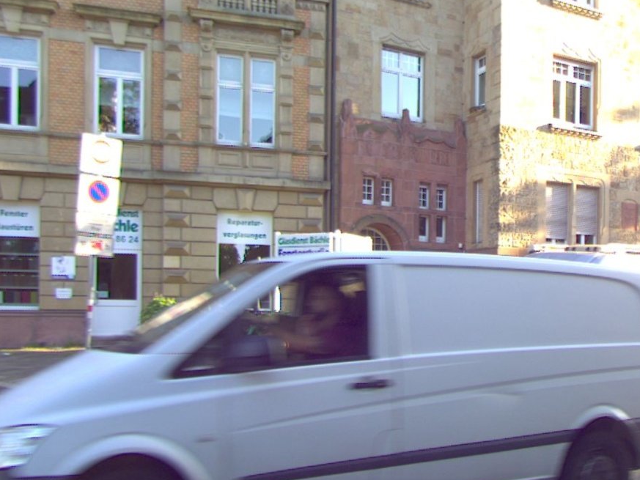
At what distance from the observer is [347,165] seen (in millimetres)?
20010

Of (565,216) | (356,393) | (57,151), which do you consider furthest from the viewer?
(565,216)

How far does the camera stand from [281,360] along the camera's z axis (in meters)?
4.20

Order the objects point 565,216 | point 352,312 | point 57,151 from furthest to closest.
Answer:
1. point 565,216
2. point 57,151
3. point 352,312

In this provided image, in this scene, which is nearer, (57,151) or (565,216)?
(57,151)

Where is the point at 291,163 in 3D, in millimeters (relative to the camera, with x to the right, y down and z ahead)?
(-653, -1897, 19707)

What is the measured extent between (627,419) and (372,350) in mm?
2186

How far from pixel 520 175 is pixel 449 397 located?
1635 cm

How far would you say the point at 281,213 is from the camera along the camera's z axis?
64.2ft

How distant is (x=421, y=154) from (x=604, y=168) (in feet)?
18.5

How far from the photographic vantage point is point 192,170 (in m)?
19.4

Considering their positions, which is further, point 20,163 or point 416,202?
point 416,202

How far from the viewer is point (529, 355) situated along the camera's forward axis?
4.74 metres

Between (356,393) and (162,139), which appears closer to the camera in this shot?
(356,393)

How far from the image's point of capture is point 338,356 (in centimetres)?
430

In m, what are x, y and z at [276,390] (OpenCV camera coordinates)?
(-0.24, 0.82, 4.14)

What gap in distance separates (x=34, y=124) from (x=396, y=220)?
9.16 meters

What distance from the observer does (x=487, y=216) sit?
19742mm

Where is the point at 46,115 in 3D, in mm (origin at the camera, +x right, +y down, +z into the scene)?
(-6404, -2803, 19190)

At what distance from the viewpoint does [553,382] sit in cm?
478

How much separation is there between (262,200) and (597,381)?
15385 mm

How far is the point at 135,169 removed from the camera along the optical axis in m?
19.3

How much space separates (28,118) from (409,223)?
971 cm
